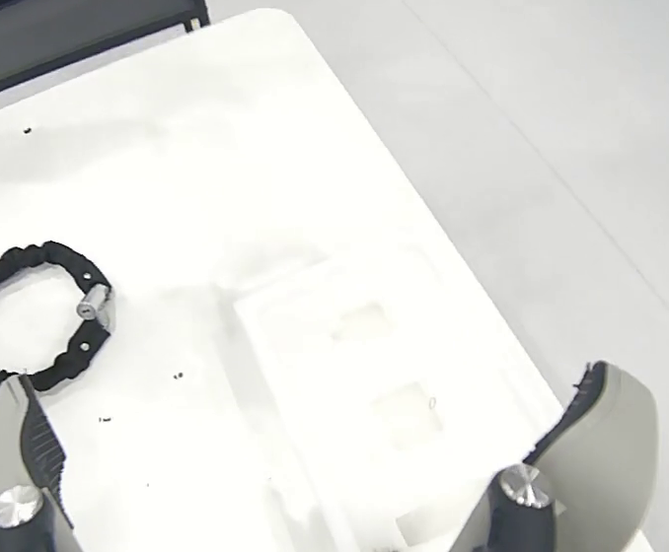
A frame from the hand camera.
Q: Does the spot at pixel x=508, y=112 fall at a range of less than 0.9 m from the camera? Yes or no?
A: No.
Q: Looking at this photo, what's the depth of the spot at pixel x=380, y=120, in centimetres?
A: Approx. 141.5 cm.
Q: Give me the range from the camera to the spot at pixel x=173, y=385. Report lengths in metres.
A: Approx. 0.437 m.
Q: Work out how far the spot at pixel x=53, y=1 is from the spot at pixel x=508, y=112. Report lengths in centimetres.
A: Approx. 117.6 cm.
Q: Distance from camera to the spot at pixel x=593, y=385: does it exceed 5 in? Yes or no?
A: No.
